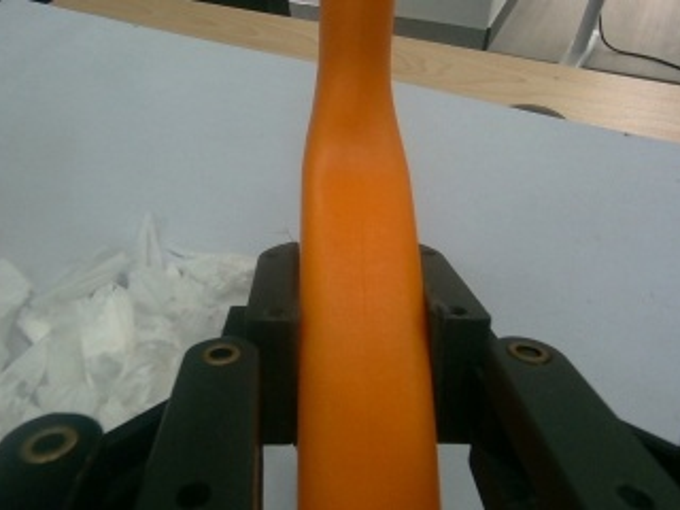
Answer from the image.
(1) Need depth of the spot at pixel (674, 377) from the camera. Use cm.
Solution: I'd estimate 18.5 cm.
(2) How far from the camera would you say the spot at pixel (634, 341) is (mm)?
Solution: I'd say 194 mm.
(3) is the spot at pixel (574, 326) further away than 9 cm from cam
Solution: Yep.
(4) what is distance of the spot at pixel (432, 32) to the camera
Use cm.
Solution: The camera is 159.0 cm from the spot at pixel (432, 32).
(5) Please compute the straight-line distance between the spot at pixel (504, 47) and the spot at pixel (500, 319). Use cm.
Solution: I'd say 155.7 cm.
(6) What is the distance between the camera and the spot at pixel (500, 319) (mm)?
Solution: I'd estimate 203 mm.
